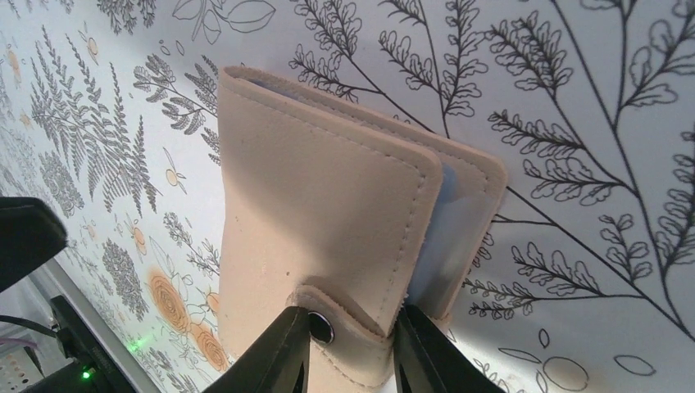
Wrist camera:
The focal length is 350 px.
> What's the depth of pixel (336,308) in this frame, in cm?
Close to 8.8 cm.
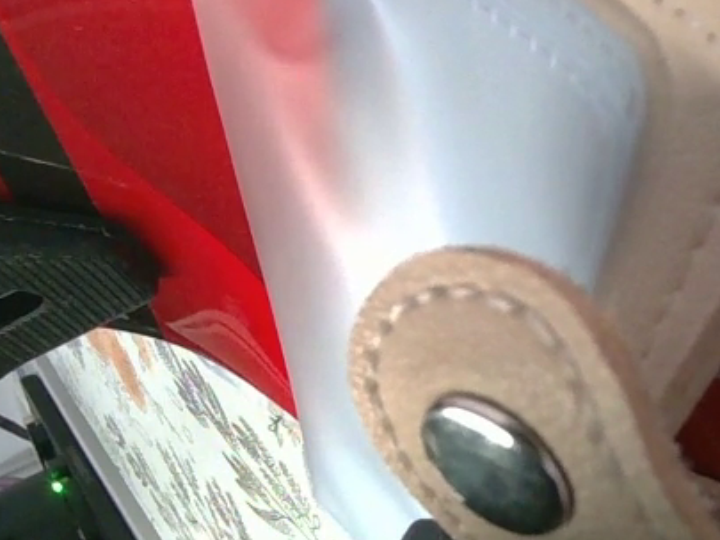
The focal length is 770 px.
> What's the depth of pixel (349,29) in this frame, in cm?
Close to 7.3 cm.
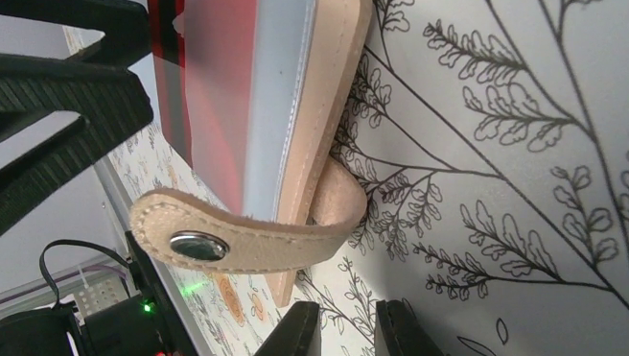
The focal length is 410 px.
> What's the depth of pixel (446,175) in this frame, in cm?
Close to 6.9 cm.
